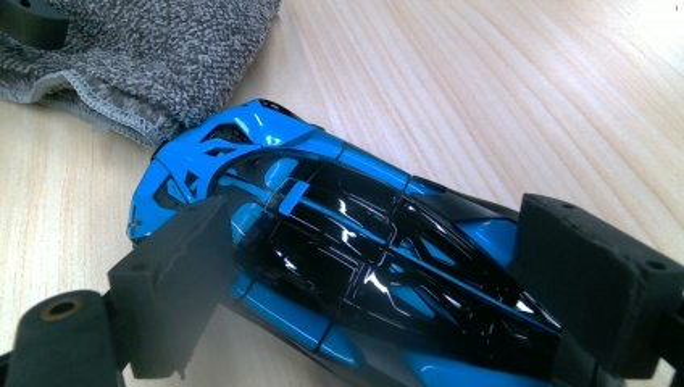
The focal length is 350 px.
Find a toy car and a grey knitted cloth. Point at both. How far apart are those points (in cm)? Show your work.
Toy car: at (373, 253), depth ≈ 9.2 cm
Grey knitted cloth: at (144, 73), depth ≈ 13.4 cm
Gap in the image plane ≈ 10.5 cm
Depth gap = 13.4 − 9.2 = 4.2 cm
Straight-line distance = √(gap in the image plane² + depth gap²) = √(10.5² + 4.2²) = 11.3 cm
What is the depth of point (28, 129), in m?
0.153
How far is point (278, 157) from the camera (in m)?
0.115
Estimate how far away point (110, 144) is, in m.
0.150
